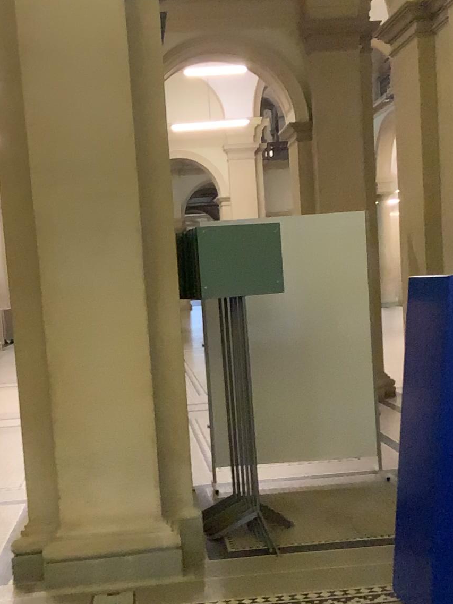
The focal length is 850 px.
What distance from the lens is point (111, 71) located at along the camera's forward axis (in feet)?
14.0

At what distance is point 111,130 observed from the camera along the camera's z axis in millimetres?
4294

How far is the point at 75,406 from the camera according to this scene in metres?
4.31

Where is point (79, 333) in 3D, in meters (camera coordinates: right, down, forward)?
(-0.75, 0.16, 4.30)

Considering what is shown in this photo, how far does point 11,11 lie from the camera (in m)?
4.21

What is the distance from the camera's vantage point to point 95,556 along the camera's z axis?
4.30m

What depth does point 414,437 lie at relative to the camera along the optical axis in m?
3.49

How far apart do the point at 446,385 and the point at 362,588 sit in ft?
3.93

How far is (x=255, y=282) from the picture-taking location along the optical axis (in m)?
4.81

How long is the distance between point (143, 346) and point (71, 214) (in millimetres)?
769

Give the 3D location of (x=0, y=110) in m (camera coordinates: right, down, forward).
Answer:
(-1.14, -0.96, 4.28)

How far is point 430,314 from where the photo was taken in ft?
11.0

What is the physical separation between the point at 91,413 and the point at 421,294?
185cm

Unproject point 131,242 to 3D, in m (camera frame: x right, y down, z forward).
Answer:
(-0.49, -0.31, 4.39)

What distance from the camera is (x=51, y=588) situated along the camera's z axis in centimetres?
406
